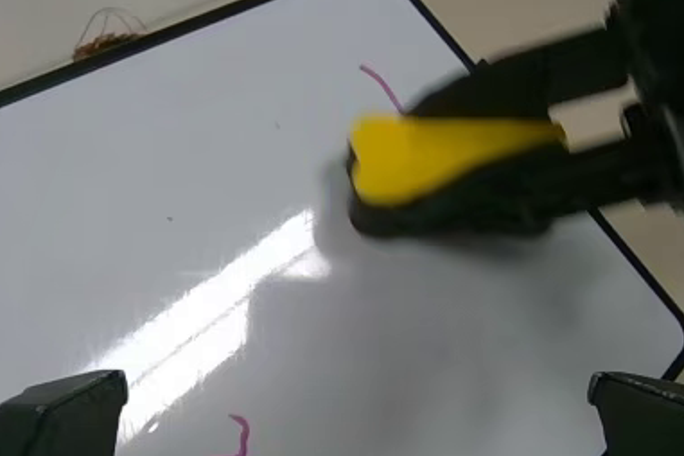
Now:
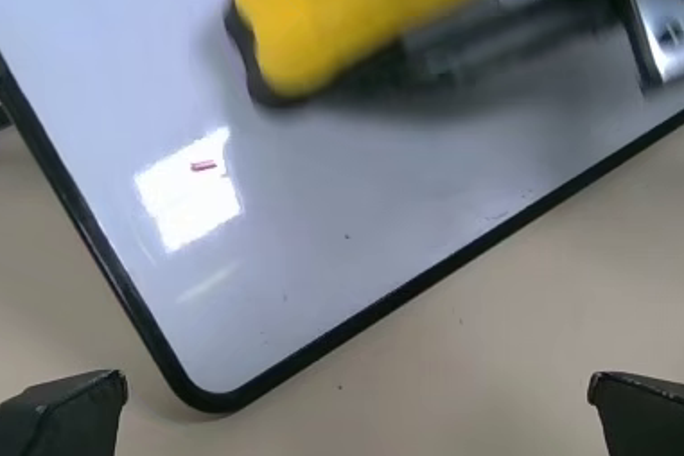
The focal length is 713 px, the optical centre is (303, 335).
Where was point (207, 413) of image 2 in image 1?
out of view
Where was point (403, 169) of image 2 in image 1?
out of view
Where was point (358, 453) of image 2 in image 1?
out of view
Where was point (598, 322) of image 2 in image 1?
out of view
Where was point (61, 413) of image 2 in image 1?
on the gripper
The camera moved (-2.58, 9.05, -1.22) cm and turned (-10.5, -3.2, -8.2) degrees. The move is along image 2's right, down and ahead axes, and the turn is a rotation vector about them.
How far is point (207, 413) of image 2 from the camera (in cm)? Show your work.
Same point in image 1: out of view, so can't triangulate
Depth: about 17.9 cm
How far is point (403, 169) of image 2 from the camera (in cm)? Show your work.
Same point in image 1: out of view, so can't triangulate
Depth: about 20.0 cm
